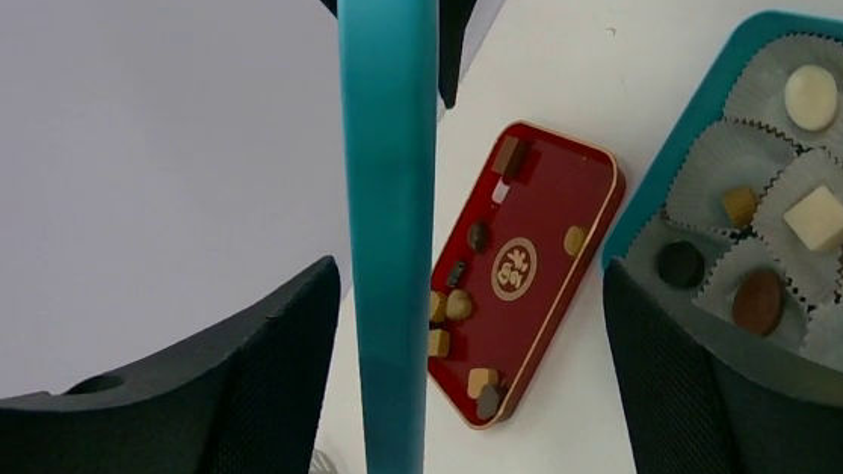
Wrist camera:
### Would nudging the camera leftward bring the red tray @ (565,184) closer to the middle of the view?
no

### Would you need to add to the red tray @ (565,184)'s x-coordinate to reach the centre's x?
no

